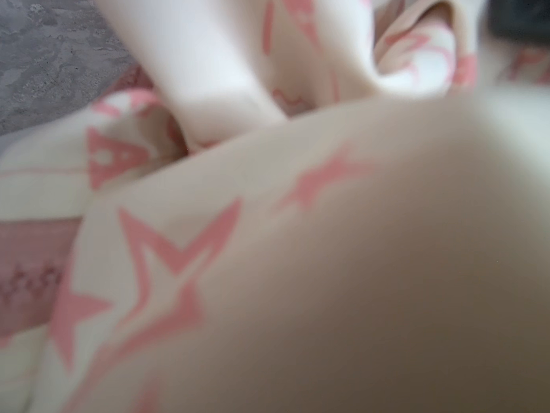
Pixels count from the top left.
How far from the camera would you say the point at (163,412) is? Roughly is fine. It's roughly 5 cm from the lens.
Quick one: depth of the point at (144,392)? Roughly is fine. Roughly 5 cm.
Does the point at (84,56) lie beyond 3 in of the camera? Yes.
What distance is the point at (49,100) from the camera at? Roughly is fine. That's 16 cm.
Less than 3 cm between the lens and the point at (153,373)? No.
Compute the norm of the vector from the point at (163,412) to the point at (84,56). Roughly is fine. Looks like 23 cm.
